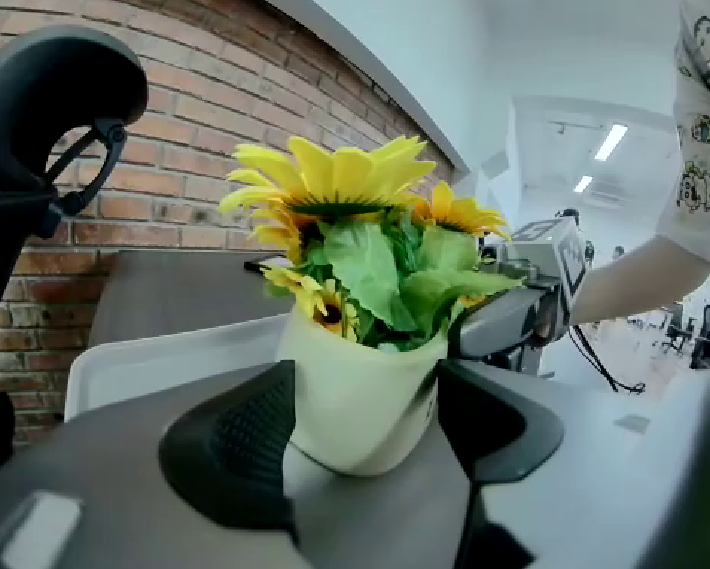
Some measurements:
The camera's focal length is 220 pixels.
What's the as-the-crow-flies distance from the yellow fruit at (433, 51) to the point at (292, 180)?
This image doesn't seem to have a yellow fruit in it.
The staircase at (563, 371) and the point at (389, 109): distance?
I'd need a view that shows the staircase, and this one doesn't.
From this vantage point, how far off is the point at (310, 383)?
8.8 centimetres
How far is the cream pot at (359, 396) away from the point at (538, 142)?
451.2 centimetres
